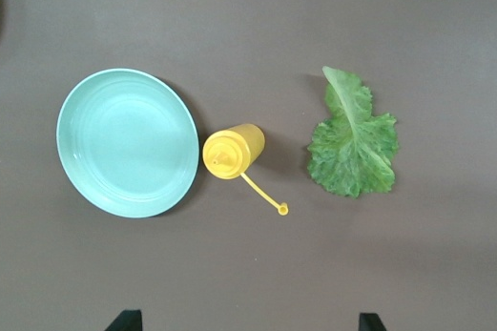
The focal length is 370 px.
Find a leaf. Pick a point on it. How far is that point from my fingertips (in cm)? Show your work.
Where the fingertips would meet: pixel (253, 321), depth ~ 16.4 cm
Leaf: pixel (353, 147), depth ~ 46.4 cm
Ahead = object depth - fingertip depth = 46.4 - 16.4 = 30.0 cm
Right of the fingertips ~ 10.5 cm
Down from the fingertips ~ -10.9 cm
Distance = sqrt(ahead**2 + right**2 + down**2) = sqrt(30.0**2 + 10.5**2 + (-10.9)**2) = 33.6 cm
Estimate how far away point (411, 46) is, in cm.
44.8
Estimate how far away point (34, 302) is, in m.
0.59
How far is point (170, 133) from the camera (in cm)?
49.5
